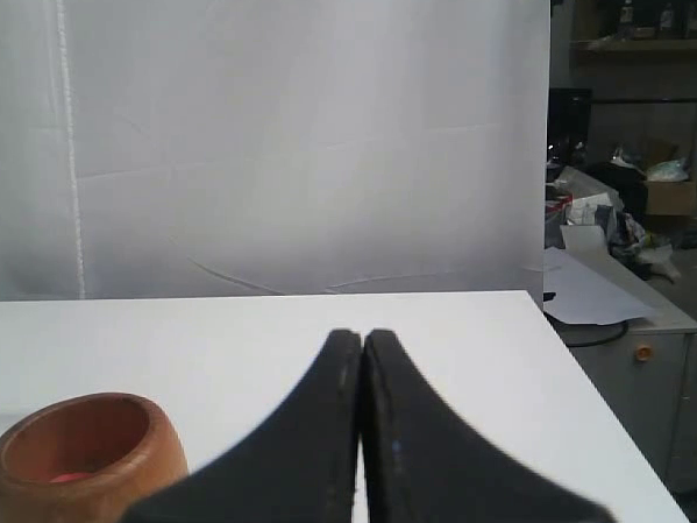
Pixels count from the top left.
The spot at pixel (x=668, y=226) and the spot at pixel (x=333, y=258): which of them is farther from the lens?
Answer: the spot at pixel (x=668, y=226)
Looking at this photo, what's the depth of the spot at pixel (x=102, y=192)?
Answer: about 0.79 metres
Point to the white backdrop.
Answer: (x=297, y=135)
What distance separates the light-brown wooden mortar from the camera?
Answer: about 0.28 metres
